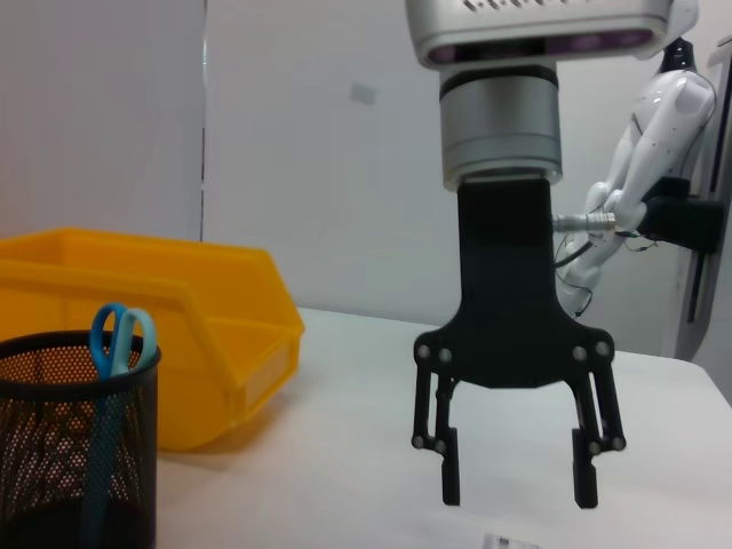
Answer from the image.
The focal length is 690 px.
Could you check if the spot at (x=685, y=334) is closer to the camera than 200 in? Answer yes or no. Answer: yes
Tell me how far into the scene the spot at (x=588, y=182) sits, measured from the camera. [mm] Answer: The camera is 2302 mm from the spot at (x=588, y=182).
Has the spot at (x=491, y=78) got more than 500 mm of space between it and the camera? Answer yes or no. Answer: no
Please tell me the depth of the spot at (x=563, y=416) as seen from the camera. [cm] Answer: Depth: 57.7 cm.
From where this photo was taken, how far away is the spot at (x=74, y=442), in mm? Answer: It's 311 mm away.
